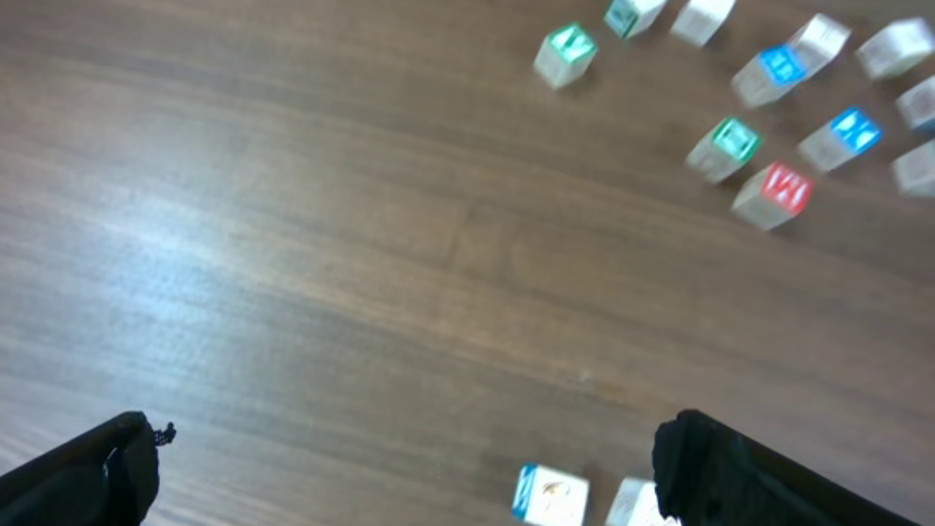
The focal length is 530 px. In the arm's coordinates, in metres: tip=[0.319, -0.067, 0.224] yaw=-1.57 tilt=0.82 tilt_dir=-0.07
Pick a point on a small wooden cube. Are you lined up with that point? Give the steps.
Small wooden cube: at (769, 202)
Where the gripper would land, going straight down: (380, 448)
Error right in the image ≈ 0.266 m
Error up in the image ≈ 0.164 m
Image right, in the arm's axes = (cos(yaw), sin(yaw)) = (cos(-1.57), sin(-1.57)) = (0.001, -1.000)
Image up, in the arm's axes = (-sin(yaw), cos(yaw)) = (1.000, 0.001)
Move = error right × image right + error up × image up = 0.266 × (0.001, -1.000) + 0.164 × (1.000, 0.001) = (0.164, -0.266) m
Target = tip + move = (0.319, -0.067) + (0.164, -0.266) = (0.483, -0.333) m
Distance to move = √(0.164² + (-0.266)²) = 0.312 m
Lined up (within 0.02 m)? 0.312 ≥ 0.02, so no
